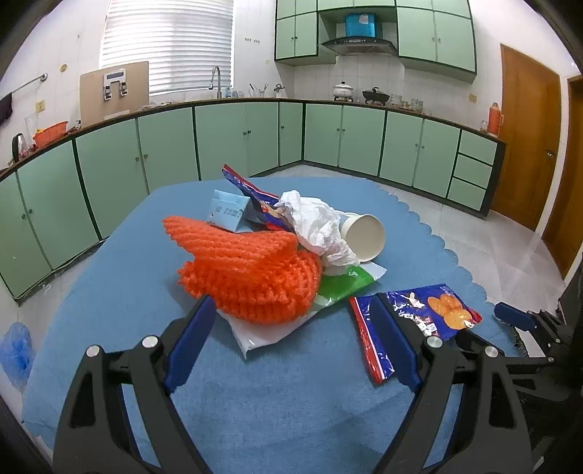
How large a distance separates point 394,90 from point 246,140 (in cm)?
178.0

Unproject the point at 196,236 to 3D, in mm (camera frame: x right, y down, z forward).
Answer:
(-79, -2, 171)

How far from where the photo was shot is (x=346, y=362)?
0.153 meters

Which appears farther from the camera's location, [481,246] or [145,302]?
[481,246]

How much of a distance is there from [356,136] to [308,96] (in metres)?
1.179

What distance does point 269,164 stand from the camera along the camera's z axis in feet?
6.946

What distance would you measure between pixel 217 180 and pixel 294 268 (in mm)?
415

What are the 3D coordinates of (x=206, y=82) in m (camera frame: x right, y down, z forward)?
(-0.852, -1.536, 1.687)

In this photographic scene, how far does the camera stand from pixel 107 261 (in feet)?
0.816

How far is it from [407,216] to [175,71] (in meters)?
2.190

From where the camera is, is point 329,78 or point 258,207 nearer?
point 258,207

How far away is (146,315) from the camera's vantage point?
7.27 inches

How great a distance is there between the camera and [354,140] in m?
2.058

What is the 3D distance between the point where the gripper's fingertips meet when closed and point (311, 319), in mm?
70

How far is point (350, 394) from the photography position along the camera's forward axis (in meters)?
0.130

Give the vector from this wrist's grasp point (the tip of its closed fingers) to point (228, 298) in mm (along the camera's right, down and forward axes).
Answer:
(-49, 10, 32)

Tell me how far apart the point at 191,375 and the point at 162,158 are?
59.74 inches

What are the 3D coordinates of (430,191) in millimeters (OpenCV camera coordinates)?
(1294, -454, 1809)

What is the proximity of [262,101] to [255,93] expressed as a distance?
691mm

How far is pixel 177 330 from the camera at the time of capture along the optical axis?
0.076 metres

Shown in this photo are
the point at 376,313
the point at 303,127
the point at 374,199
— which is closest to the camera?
the point at 376,313

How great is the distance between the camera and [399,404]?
0.117 m

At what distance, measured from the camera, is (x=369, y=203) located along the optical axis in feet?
1.293

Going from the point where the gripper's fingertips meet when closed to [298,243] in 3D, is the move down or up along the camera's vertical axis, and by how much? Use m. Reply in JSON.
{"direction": "up", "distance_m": 0.032}

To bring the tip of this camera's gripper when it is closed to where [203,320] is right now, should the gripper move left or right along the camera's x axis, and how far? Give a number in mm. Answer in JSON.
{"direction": "left", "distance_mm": 42}

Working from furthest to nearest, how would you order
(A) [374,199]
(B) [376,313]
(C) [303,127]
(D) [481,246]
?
(C) [303,127], (D) [481,246], (A) [374,199], (B) [376,313]

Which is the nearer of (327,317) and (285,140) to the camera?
(327,317)
